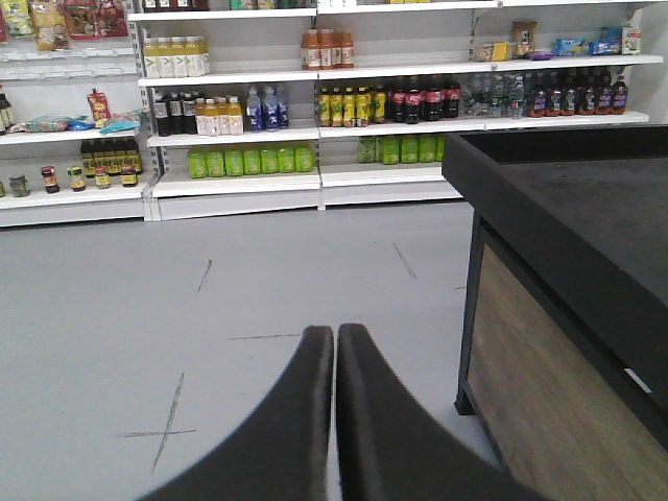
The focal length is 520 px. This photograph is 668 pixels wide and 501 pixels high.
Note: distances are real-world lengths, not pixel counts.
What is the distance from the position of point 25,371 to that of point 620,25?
330.6 cm

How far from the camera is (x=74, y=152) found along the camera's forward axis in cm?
293.2

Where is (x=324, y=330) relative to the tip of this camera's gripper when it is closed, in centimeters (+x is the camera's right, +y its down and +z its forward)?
(-0.2, -0.7, 0.2)

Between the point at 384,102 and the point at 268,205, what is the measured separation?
84.0cm

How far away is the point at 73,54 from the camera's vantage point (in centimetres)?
271.2

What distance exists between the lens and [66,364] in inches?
64.32

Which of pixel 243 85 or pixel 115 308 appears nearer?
pixel 115 308

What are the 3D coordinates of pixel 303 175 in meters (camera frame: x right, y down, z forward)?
(-0.162, -0.330, 2.873)

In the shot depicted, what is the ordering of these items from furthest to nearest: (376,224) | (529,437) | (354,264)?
(376,224), (354,264), (529,437)

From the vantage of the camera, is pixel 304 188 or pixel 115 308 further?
pixel 304 188

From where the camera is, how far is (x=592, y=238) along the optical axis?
63.2 cm

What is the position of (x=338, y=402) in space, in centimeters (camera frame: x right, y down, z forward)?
(0.1, 3.4, 10.6)

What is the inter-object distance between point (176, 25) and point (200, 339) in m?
1.77

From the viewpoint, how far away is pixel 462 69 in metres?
2.65

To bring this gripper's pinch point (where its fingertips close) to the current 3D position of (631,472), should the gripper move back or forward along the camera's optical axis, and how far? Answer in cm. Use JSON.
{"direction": "forward", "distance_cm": 54.6}

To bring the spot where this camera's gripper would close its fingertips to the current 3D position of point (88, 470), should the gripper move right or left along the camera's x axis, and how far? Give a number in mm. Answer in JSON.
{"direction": "left", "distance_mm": 585}

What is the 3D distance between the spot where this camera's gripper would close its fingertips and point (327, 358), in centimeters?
2.3

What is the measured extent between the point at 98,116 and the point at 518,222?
2608 millimetres

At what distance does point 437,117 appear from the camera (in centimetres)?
282.8

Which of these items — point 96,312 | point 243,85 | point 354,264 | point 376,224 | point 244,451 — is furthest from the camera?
point 243,85

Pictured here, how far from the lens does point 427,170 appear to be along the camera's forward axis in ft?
9.41

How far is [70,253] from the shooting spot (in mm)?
2394

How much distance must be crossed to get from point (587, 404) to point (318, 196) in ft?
6.88

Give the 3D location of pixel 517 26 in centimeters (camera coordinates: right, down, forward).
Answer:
(100.1, -113.1, 281.7)

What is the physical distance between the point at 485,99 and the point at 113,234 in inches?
83.05

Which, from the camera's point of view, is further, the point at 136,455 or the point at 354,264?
the point at 354,264

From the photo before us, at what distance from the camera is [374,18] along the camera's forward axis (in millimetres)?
2785
